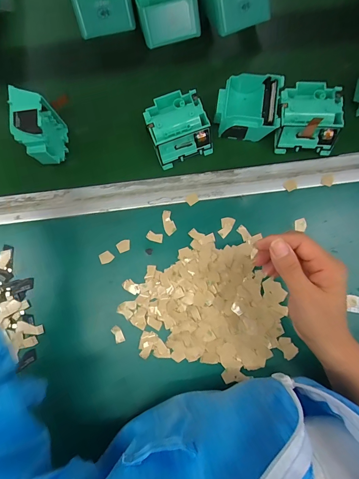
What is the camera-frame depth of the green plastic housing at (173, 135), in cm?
39.0
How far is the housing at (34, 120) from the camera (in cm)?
37.5
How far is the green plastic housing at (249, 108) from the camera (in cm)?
39.5
